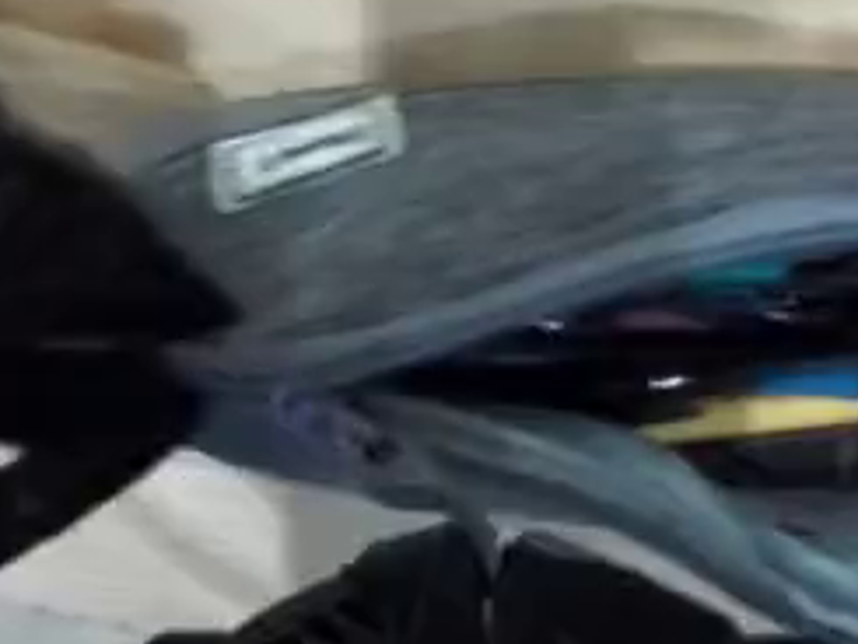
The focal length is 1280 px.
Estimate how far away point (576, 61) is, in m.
0.291
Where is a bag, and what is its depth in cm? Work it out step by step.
Position in the image: (432, 218)
Edge pixels: (585, 521), (720, 76)
Size in the image = sqrt((720 - 585)^2 + (521 - 76)^2) = 465 px
Physical size ≈ 8.9 cm
Depth = focal length * physical size / size in the image = 1280 * 8.9 / 465 = 24.5 cm
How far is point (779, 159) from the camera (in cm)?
22.5
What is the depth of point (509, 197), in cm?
22.7
